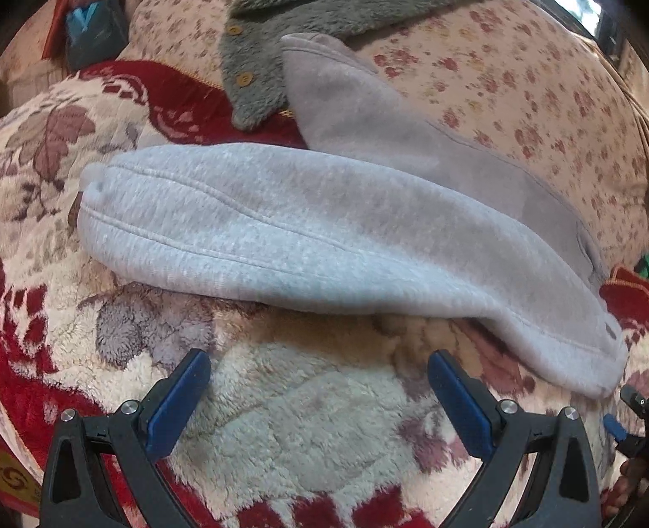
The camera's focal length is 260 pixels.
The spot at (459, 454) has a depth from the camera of 10.8 cm.
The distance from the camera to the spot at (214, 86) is 32.5 cm.
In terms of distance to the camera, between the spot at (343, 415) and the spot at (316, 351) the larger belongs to the spot at (316, 351).
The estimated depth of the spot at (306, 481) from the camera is 9.2 cm.
